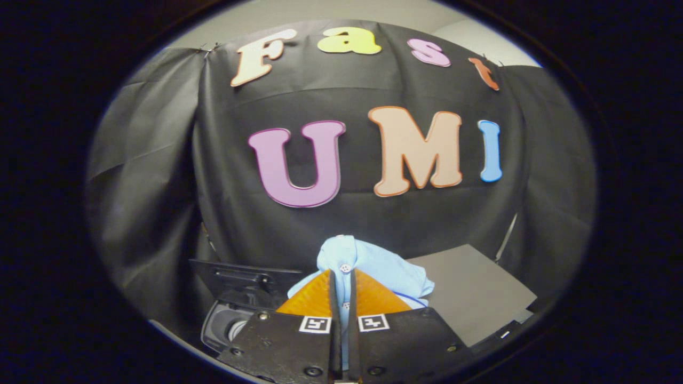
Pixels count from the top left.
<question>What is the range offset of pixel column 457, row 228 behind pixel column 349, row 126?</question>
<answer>About 13.5 cm further away.</answer>
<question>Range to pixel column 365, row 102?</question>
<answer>I'd estimate 43.4 cm.</answer>
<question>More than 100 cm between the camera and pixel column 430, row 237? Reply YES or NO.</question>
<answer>NO.</answer>
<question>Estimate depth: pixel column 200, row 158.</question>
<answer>About 41.7 cm from the camera.</answer>
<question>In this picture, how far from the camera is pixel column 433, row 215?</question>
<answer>About 56.7 cm.</answer>
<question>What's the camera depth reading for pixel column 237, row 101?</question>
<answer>41.5 cm from the camera.</answer>
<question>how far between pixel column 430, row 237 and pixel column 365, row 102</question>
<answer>The distance is about 58.0 cm.</answer>
